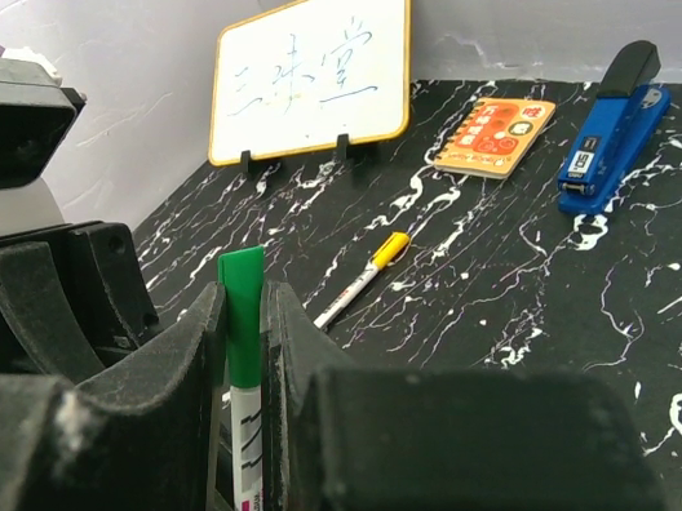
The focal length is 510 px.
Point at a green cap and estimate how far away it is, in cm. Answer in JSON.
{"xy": [240, 267], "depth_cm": 14.3}
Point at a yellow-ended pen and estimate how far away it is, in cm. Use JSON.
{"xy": [398, 239], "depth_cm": 46.2}
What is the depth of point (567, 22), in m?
0.49
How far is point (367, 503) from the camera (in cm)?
2.9
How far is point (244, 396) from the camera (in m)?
0.15
